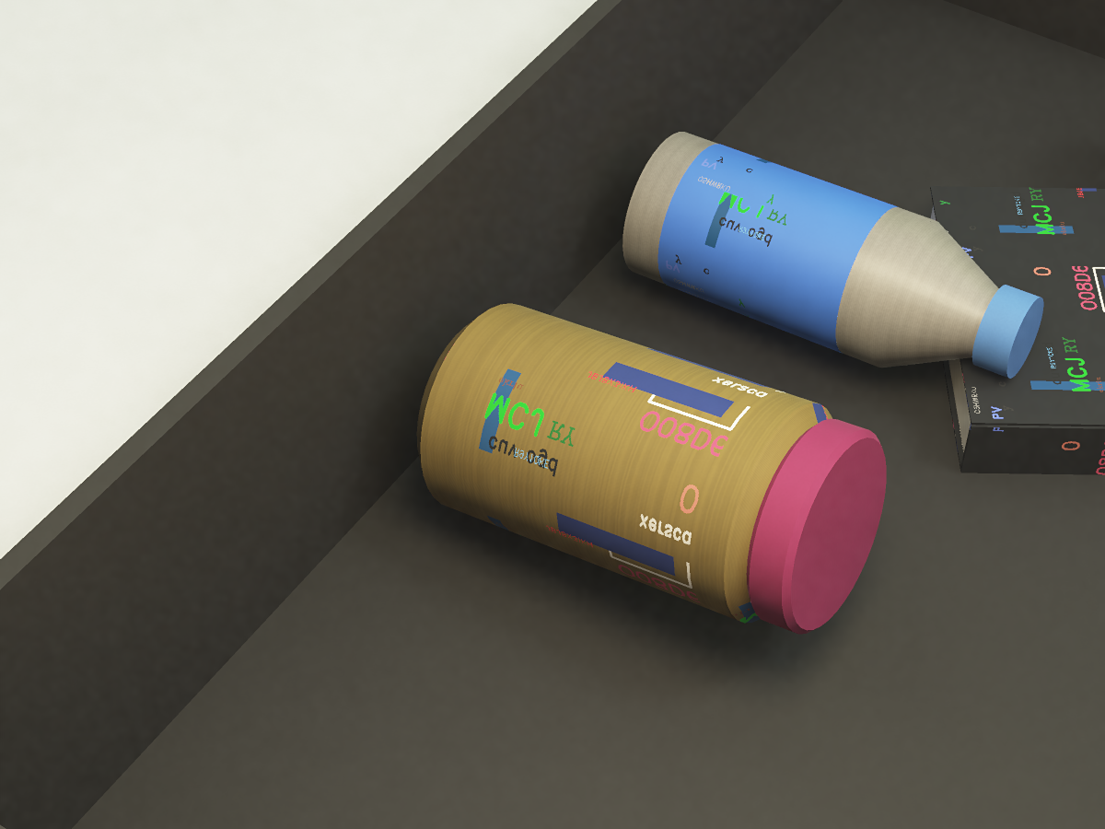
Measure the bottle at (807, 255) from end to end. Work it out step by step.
Physical size ~ 15.1 cm
Opposite edges: (635, 190), (1033, 341)
Size in the image = sqrt((1033 - 635)**2 + (341 - 190)**2) = 426 px
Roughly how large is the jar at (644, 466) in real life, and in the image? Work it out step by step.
Physical size ~ 15.0 cm
Opposite edges: (423, 393), (872, 543)
Size in the image = sqrt((872 - 423)**2 + (543 - 393)**2) = 473 px
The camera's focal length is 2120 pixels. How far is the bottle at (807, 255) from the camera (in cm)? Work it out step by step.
Distance from the camera = focal length * physical size / size in the image = 2120 * 15.1 / 426 = 75.1 cm
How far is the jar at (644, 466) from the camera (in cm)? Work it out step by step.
Distance from the camera = focal length * physical size / size in the image = 2120 * 15.0 / 473 = 67.2 cm
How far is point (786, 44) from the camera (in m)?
0.898
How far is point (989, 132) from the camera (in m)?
0.875
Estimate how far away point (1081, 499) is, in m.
0.738
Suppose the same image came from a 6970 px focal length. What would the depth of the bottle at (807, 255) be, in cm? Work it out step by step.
Distance from the camera = focal length * physical size / size in the image = 6970 * 15.1 / 426 = 247.1 cm
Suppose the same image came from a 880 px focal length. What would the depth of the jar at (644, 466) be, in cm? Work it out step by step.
Distance from the camera = focal length * physical size / size in the image = 880 * 15.0 / 473 = 27.9 cm
